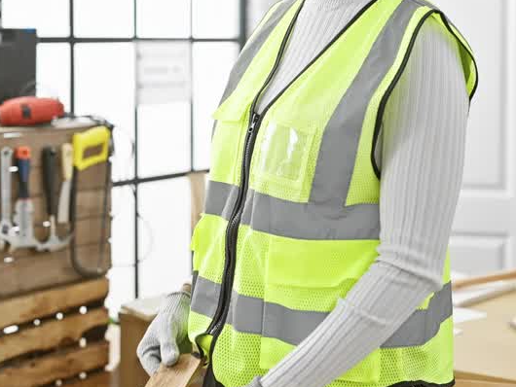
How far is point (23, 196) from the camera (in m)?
2.82
